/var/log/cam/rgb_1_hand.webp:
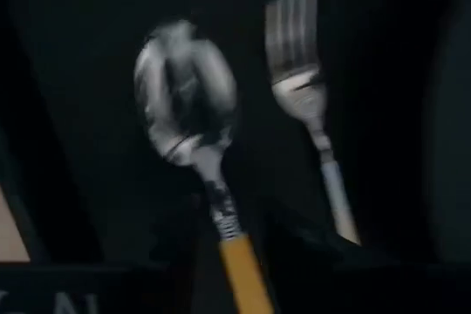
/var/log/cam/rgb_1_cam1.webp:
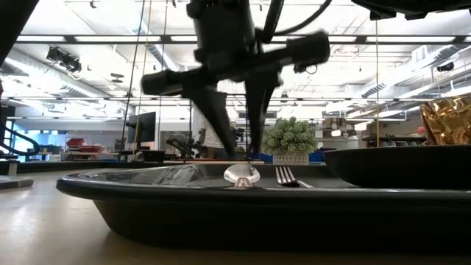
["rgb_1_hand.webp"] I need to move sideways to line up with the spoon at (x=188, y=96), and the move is 1.9 cm to the left.
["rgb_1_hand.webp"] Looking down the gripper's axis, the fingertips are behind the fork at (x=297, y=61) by 4.5 cm.
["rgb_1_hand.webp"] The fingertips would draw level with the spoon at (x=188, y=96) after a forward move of 3.1 cm.
